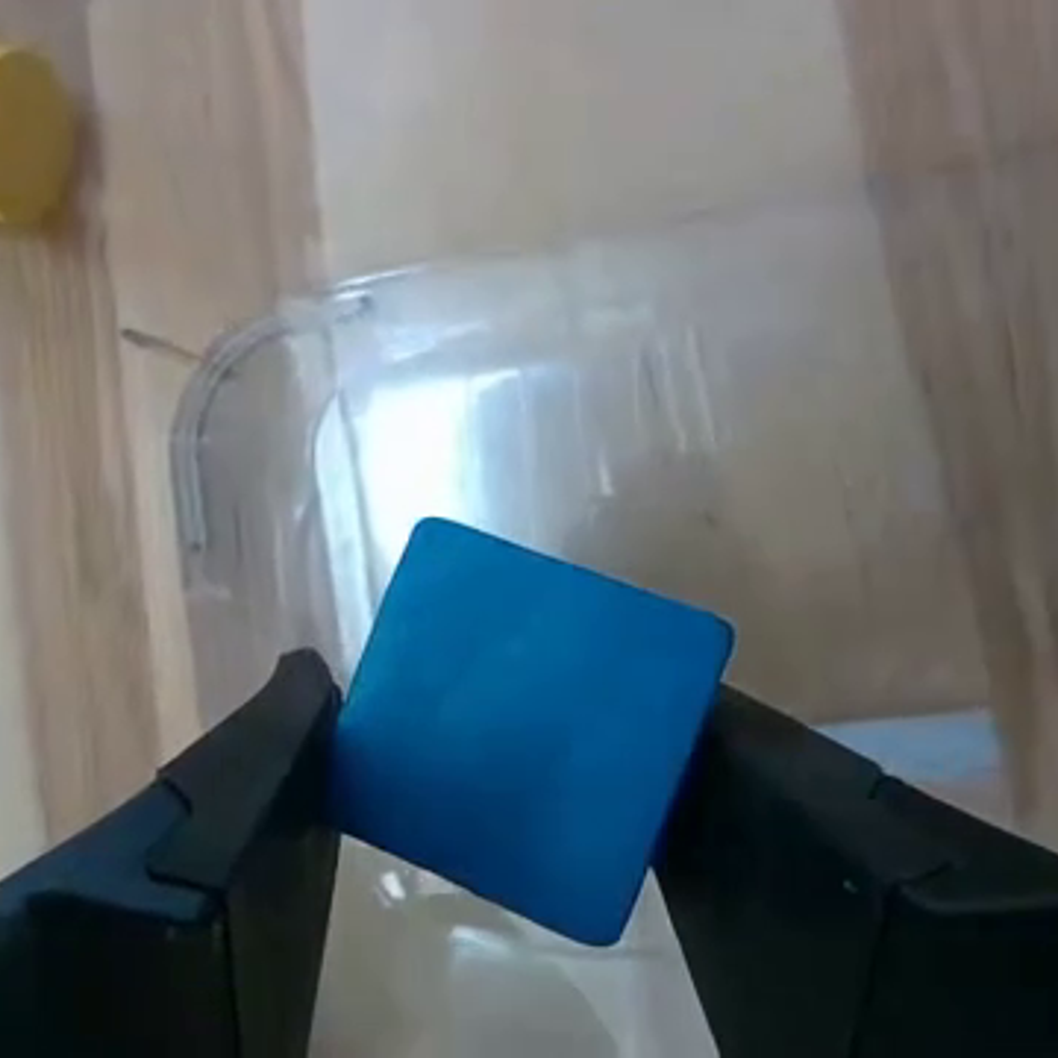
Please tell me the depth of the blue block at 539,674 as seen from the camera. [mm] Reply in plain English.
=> The range from the camera to the blue block at 539,674 is 82 mm.
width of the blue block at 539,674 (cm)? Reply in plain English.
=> Measured across, the blue block at 539,674 comes to 2.9 cm.
